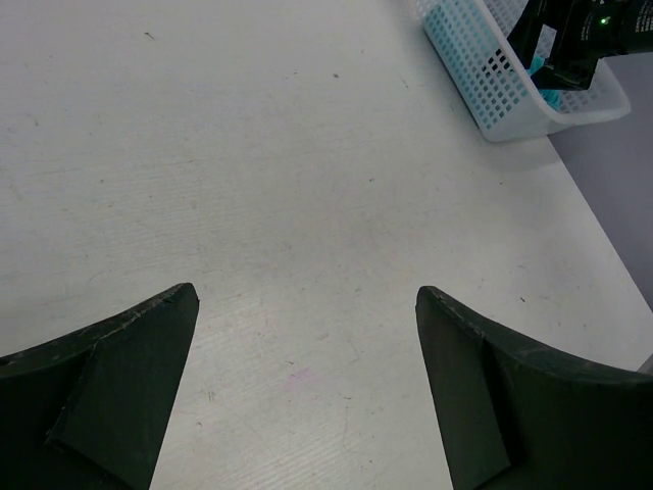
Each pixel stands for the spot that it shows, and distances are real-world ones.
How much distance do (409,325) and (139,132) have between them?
29.8 centimetres

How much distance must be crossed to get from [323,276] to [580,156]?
1.855 ft

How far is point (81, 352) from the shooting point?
0.08 metres

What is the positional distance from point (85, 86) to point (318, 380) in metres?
0.31

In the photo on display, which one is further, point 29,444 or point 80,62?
point 80,62

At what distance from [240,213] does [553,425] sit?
0.31 metres

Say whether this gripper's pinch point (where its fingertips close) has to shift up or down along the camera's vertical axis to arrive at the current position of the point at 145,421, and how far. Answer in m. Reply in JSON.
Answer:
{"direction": "down", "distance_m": 0.030}

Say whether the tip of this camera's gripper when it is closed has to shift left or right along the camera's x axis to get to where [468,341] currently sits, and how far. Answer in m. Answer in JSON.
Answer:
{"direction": "right", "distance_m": 0.042}

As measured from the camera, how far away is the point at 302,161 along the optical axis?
0.40m

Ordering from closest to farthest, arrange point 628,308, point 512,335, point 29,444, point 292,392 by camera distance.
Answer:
point 29,444 < point 512,335 < point 292,392 < point 628,308

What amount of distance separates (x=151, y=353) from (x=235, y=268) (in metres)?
0.22

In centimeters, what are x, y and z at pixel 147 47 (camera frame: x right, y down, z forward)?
(-15.9, -18.7, 36.8)

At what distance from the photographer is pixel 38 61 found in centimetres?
31.6

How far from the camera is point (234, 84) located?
398mm

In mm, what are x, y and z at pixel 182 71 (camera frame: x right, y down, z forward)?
(-129, -167, 375)

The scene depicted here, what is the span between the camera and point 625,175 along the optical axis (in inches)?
24.73

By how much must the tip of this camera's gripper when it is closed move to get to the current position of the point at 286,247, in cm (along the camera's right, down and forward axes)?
(-2.4, -1.8, 20.6)

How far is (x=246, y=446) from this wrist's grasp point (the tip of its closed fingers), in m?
0.19

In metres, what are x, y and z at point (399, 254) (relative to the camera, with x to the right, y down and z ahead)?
(0.083, 0.006, 0.413)

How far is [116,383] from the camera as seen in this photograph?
0.09 meters

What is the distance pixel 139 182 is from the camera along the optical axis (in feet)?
1.04

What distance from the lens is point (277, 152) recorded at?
0.39 metres

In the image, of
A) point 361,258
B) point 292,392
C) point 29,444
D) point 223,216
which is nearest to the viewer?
point 29,444

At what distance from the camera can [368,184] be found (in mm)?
431

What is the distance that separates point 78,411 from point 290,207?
0.997 feet

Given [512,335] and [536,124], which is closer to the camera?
[512,335]

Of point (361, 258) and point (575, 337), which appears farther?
point (575, 337)
